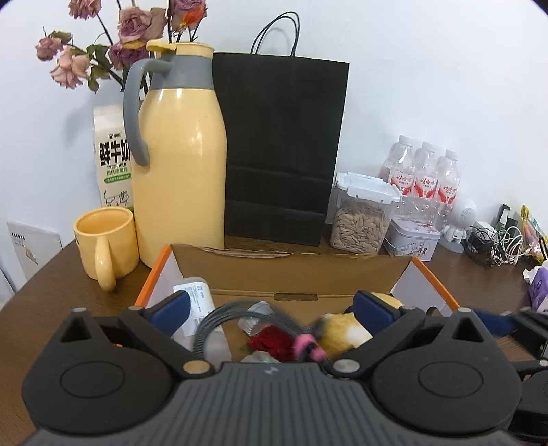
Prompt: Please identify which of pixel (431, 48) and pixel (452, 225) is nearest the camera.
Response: pixel (431, 48)

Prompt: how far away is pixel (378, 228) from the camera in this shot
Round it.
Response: 43 centimeters

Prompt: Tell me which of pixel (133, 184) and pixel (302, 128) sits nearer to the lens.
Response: pixel (133, 184)

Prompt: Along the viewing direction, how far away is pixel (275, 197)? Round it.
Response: 44 centimeters

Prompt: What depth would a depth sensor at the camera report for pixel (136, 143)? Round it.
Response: 24 centimeters

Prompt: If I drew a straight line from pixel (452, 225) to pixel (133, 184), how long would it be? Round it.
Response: 67 centimeters

